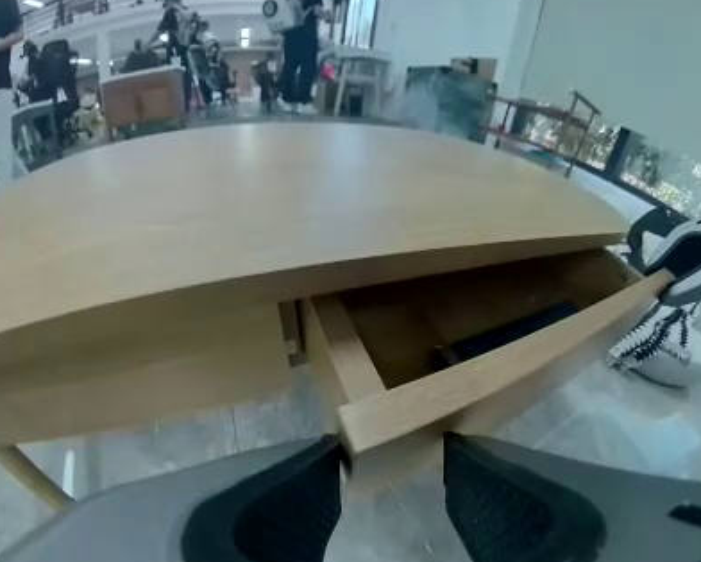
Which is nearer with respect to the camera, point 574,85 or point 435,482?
point 435,482

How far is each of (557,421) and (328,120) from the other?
2875 mm

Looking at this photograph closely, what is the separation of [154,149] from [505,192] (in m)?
0.408

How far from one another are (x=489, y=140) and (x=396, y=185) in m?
2.263

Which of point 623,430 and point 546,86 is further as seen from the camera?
point 546,86

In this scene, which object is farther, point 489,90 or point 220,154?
point 489,90

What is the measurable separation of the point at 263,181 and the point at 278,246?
3.68 inches

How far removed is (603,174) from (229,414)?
226.3cm

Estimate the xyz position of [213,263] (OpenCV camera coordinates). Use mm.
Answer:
(-52, -7, 101)

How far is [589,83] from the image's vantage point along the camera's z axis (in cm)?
115.4

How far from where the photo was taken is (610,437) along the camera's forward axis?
408 millimetres

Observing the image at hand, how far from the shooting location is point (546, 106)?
1.498 metres

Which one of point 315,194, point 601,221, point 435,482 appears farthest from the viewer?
point 435,482

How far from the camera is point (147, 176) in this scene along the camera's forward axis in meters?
0.203

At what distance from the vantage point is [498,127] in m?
1.789

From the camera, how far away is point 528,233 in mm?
145

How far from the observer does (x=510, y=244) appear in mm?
135

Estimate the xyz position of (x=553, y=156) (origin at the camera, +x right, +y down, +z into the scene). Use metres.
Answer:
(1.087, -0.713, 1.187)

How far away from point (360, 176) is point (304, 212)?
3.29 inches

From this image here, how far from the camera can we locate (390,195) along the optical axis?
0.563 ft

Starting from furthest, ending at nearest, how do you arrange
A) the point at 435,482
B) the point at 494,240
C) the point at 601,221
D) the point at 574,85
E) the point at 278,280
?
the point at 574,85, the point at 435,482, the point at 601,221, the point at 494,240, the point at 278,280

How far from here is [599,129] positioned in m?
1.229

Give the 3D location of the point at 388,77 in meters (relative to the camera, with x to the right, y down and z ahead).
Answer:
(0.358, -2.220, 2.587)
